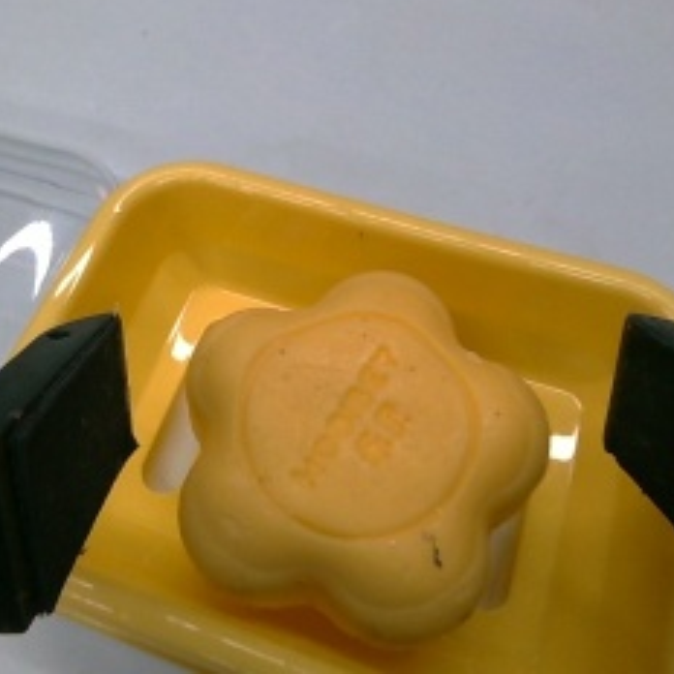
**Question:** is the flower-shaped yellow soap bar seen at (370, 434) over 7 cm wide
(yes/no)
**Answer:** No.

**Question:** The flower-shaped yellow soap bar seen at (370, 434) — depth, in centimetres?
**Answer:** It's roughly 10.1 cm from the lens.

